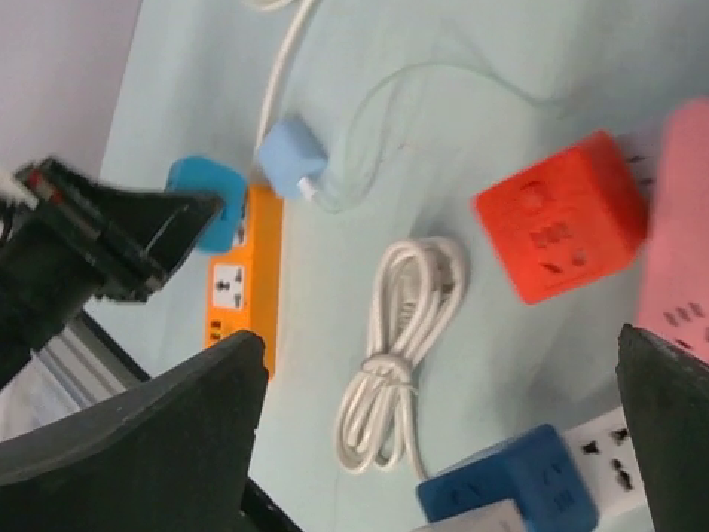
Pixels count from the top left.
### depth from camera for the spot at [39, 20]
Around 27.0 in.

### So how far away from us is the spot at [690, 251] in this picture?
About 10.9 in.

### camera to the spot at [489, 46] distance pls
About 15.7 in from the camera.

